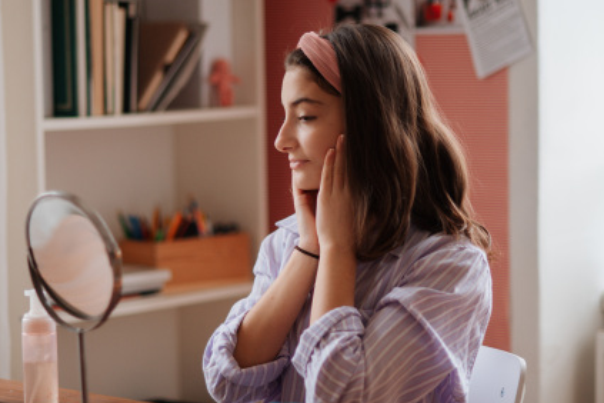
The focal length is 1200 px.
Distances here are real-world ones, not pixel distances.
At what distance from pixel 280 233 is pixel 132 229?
3.89ft

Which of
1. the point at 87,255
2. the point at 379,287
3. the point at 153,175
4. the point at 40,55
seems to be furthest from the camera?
the point at 153,175

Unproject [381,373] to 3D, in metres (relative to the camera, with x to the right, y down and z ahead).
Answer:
(0.11, 0.24, 1.66)

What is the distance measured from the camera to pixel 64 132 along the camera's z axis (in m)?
3.06

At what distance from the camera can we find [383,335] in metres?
1.68

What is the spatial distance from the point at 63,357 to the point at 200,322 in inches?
16.5

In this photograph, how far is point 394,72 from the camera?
72.0 inches

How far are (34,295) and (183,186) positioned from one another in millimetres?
1606

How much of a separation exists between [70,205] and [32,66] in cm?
129

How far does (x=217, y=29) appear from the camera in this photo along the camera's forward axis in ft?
10.0

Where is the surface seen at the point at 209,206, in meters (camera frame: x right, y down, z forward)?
(-0.25, 0.01, 3.28)

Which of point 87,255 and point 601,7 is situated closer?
point 87,255

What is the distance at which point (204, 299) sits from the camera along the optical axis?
3.00 meters

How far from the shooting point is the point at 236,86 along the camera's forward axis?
10.4 feet

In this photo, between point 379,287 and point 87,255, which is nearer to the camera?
point 87,255

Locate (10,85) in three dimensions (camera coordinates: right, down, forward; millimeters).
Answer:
(-647, -259, 2665)

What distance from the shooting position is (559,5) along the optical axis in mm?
2738

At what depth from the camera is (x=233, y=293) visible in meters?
3.07

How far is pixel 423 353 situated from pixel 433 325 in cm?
4

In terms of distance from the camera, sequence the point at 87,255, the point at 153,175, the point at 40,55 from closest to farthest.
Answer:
the point at 87,255 < the point at 40,55 < the point at 153,175

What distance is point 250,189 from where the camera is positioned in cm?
318

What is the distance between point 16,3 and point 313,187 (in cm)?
109

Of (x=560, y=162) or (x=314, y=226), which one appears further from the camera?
(x=560, y=162)
